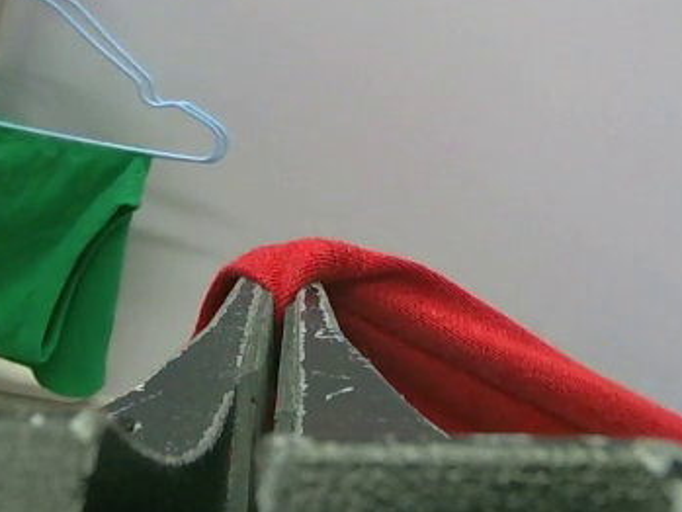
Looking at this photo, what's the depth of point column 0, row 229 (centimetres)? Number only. 65
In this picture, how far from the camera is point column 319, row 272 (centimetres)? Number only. 14
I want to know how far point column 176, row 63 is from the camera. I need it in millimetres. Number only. 672
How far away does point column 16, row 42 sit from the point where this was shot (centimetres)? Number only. 64
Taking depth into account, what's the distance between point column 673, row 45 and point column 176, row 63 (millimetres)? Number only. 470
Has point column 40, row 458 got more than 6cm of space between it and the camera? No.
